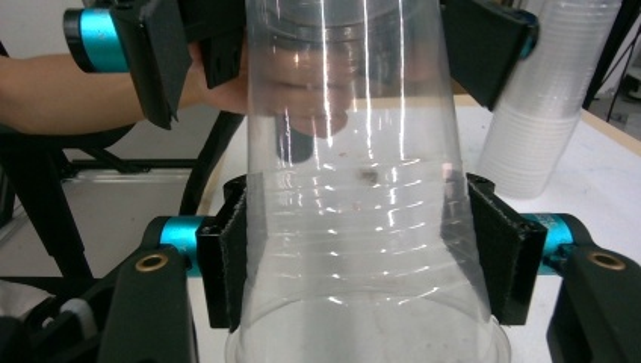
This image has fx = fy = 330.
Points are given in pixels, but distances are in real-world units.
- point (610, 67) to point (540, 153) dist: 1226 mm
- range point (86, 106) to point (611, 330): 387 mm
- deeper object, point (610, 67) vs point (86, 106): point (610, 67)
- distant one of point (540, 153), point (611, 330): point (540, 153)
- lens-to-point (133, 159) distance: 1527 mm
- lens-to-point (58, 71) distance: 306 mm
